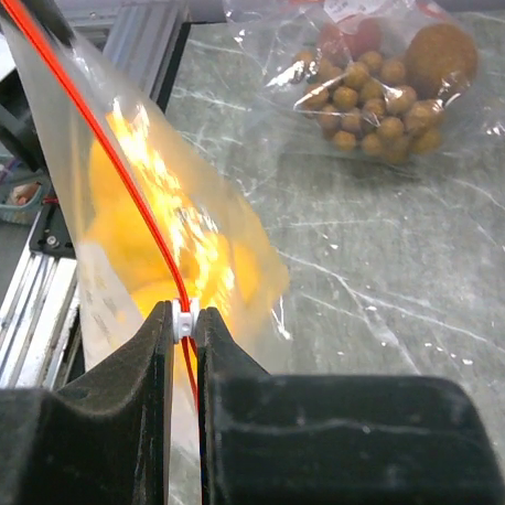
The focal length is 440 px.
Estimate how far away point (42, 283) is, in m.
0.456
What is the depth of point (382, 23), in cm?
42.1
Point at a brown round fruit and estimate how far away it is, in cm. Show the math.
Position in the image: (440, 55)
Edge pixels: (405, 60), (477, 60)
Size in the image = 477 - 405 = 72 px
Real size ≈ 5.9 cm
Depth = focal length * real size / size in the image = 440 * 5.9 / 72 = 36.1 cm
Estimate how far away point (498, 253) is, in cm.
37.2
